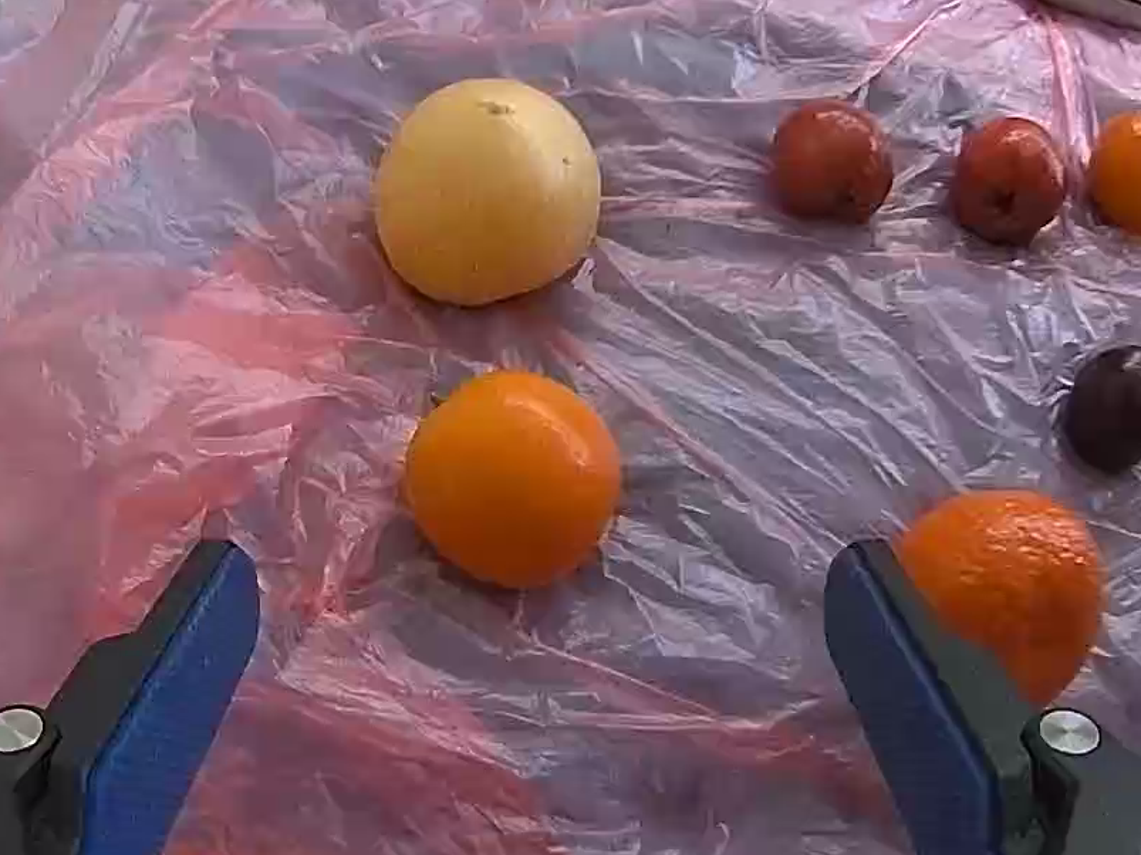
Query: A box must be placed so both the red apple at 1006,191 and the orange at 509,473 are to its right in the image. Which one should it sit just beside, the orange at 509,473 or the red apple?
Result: the orange
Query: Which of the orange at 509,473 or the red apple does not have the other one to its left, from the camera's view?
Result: the orange
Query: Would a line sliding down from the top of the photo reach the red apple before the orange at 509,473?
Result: yes
